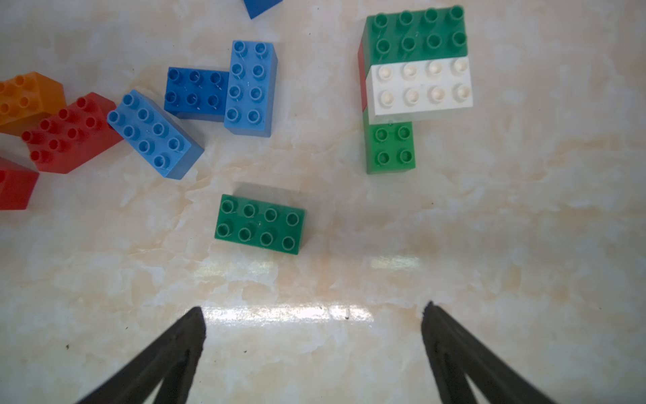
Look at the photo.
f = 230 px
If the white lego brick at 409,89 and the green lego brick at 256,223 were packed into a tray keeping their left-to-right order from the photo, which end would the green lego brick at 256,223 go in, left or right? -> left
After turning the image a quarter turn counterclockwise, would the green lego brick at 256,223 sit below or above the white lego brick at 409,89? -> below
